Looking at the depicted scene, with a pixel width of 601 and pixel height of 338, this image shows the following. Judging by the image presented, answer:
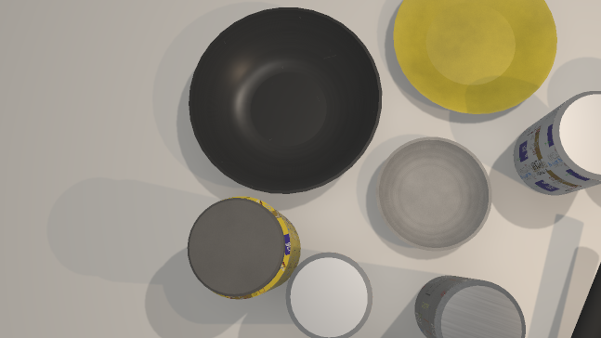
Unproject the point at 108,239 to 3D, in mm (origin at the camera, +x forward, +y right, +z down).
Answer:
(557, -195, 71)

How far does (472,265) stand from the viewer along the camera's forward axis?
0.53 metres

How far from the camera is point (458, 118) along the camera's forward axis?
21.66 inches

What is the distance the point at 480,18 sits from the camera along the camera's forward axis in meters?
0.56

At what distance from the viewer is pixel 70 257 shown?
0.56 metres

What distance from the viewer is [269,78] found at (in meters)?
0.57

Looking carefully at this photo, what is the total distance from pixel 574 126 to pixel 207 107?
33.3 centimetres

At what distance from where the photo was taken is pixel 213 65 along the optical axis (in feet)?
1.79

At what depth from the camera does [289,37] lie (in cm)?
55.7

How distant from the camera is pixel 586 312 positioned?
460mm

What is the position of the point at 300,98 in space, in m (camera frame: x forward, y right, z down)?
(0.562, 0.000, -0.073)
